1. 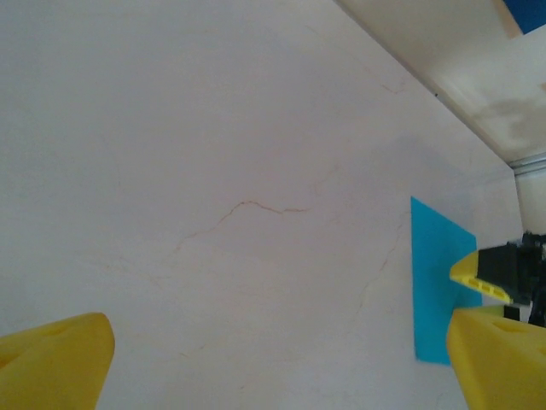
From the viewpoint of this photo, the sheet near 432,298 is 40.9cm away.
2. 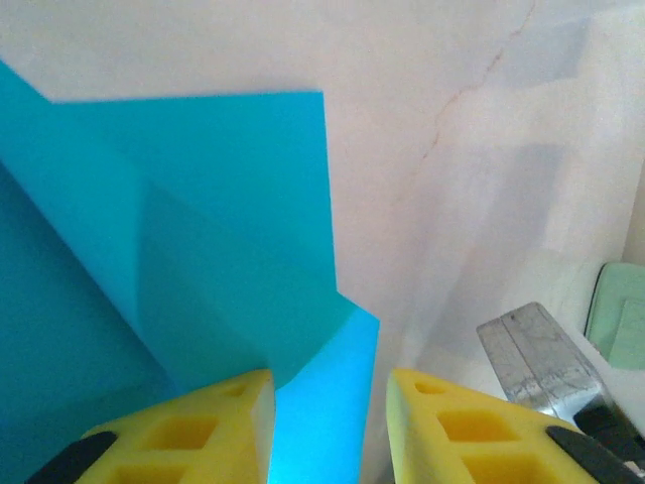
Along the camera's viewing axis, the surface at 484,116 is 18.1cm out.
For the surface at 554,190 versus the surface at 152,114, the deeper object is the surface at 554,190.
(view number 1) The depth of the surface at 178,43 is 25.2cm.
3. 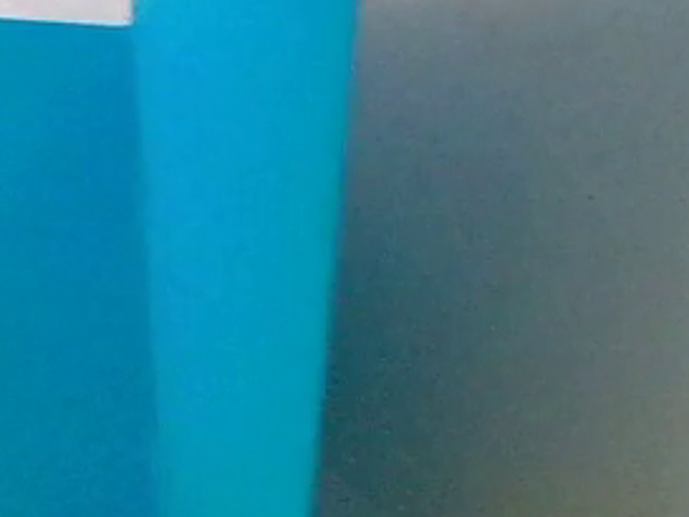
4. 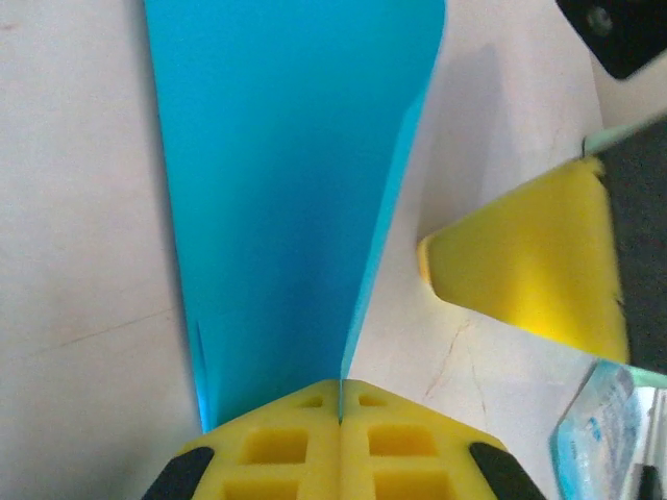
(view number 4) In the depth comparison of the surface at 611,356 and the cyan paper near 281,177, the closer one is the surface at 611,356.
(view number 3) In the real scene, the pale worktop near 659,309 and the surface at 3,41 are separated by 7.6cm, point to point.
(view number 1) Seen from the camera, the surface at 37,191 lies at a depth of 17.5cm.
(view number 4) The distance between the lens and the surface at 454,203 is 17.3cm.
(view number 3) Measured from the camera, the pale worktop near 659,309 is 8.3cm away.
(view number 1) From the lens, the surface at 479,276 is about 34.4cm away.
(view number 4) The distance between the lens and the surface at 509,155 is 23.1cm.
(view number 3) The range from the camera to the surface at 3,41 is 11.2cm.
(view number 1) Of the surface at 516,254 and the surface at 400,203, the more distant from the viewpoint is the surface at 400,203.
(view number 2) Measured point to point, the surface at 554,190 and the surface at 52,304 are 30.0cm apart.
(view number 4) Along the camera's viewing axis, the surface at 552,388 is 23.2cm out.
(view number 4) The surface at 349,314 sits 11.4cm from the camera.
